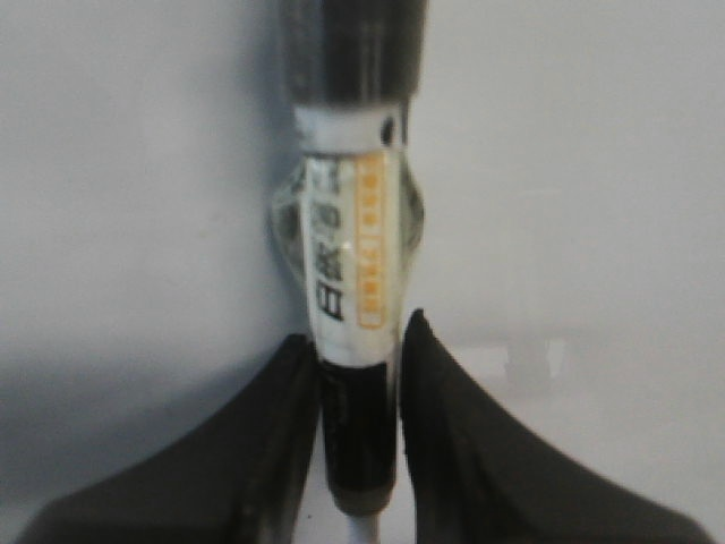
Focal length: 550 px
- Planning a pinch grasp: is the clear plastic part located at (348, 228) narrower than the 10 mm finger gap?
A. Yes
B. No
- B
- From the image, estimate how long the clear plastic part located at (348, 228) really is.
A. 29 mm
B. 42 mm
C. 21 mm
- B
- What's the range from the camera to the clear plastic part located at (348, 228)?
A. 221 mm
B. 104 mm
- B
